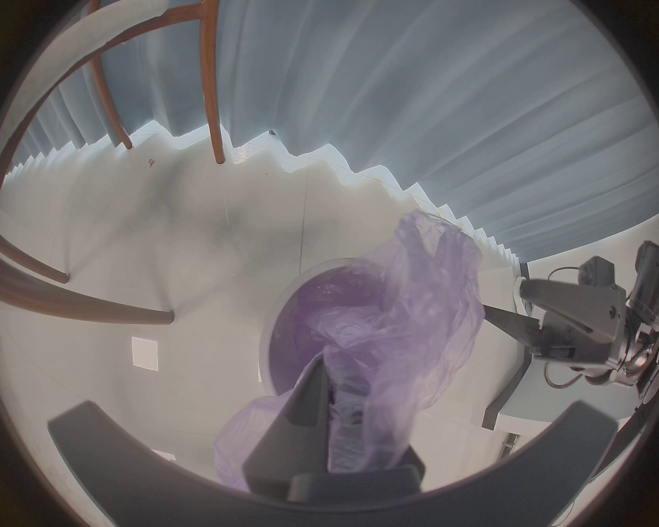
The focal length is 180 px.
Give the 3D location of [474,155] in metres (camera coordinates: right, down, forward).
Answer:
(0.488, -0.364, 0.431)

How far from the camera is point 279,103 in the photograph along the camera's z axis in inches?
13.96

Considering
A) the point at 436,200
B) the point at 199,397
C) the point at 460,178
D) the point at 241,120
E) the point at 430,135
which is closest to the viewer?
the point at 199,397

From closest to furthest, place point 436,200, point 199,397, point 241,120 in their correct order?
1. point 199,397
2. point 241,120
3. point 436,200

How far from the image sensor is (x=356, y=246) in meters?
0.521

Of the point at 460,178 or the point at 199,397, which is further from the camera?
the point at 460,178

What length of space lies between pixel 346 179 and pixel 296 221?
247 mm

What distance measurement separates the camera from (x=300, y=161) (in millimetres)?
512

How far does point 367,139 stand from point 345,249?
324 millimetres

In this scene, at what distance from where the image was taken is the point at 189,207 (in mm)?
358

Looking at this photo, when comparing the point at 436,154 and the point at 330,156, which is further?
the point at 330,156

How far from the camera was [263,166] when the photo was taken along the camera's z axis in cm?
45.8

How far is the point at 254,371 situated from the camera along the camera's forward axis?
0.343m

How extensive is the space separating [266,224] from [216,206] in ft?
0.452

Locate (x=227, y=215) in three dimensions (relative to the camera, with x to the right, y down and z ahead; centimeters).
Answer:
(-25.2, -12.0, 39.3)

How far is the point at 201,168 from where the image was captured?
0.386 meters

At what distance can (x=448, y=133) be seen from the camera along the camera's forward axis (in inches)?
15.11

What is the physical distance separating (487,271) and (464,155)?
2.571 feet

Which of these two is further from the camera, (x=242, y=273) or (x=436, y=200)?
(x=436, y=200)

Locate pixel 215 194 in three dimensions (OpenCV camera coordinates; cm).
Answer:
(-29.1, -17.9, 39.0)

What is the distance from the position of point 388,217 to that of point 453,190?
0.316m

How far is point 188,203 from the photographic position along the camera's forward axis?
1.176 feet

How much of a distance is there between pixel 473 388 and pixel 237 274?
46.06 inches
